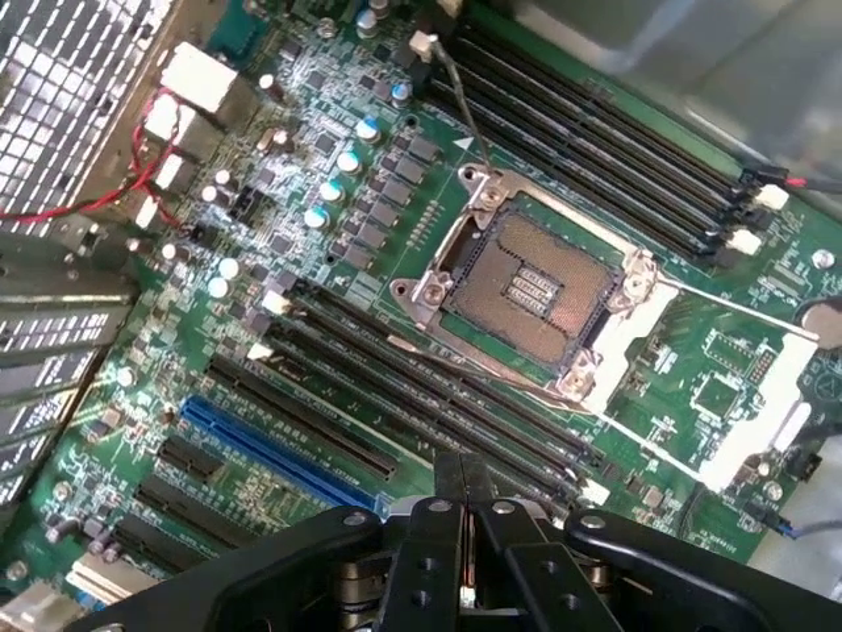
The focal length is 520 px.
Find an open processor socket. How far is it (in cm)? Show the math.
Pixel: (526, 277)
Edge pixels: (446, 238), (628, 347)
Apparent size = sqrt((628 - 446)**2 + (347 - 238)**2) = 212 px
Actual size ~ 8.5 cm
Depth = focal length * actual size / apparent size = 520 * 8.5 / 212 = 20.8 cm
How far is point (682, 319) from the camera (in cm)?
21.7
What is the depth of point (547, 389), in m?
0.217
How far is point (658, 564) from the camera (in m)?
0.089
